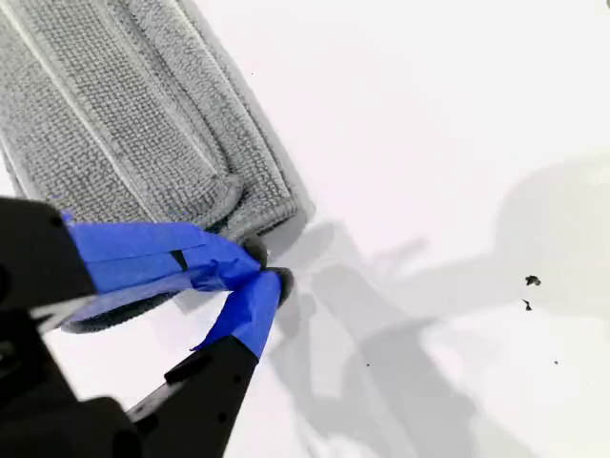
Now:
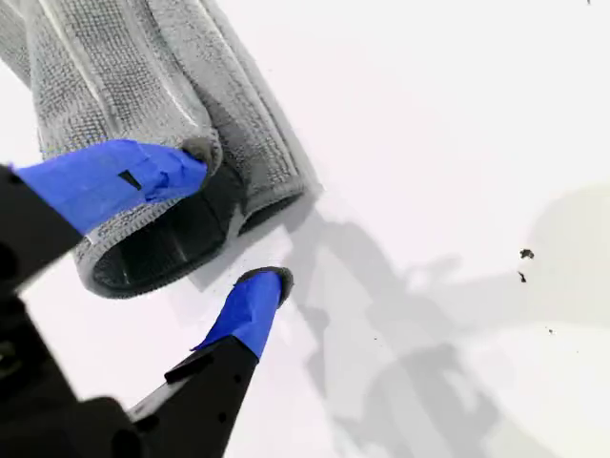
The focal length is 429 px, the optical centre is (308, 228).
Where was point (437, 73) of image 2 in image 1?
[436, 81]
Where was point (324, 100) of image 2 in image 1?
[310, 106]
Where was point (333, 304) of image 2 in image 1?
[321, 325]
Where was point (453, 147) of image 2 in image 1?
[453, 162]
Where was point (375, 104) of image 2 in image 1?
[366, 112]
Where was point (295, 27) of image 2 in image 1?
[277, 23]
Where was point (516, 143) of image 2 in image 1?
[523, 160]
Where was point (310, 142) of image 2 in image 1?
[295, 152]
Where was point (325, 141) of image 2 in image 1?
[311, 151]
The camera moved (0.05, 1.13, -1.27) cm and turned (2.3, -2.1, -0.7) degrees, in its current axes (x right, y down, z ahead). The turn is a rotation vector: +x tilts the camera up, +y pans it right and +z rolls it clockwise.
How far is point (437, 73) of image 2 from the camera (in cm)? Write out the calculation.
Same point in image 1: (436, 81)
Lens distortion: small
With the camera's turn undone = (436, 81) rotated by (-2.3, 2.1, 0.7) degrees = (453, 100)
Shift in y = 100 - 73 = 27 px
Pixels from centre = 100 - 228 = -128 px
Depth = (focal length * move down - pixels from centre * move ahead) / shift = (429 * 1.13 - (-128) * (-1.27)) / 27 = (484.77 - 162.56) / 27 = 322.21 / 27 = 11.9 cm
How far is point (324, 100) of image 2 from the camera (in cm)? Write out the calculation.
Same point in image 1: (310, 106)
Lens distortion: small
With the camera's turn undone = (310, 106) rotated by (-2.3, 2.1, 0.7) degrees = (327, 124)
Shift in y = 124 - 100 = 24 px
Pixels from centre = 124 - 228 = -104 px
Depth = (focal length * move down - pixels from centre * move ahead) / shift = (429 * 1.13 - (-104) * (-1.27)) / 24 = (484.77 - 132.08) / 24 = 352.69 / 24 = 14.7 cm
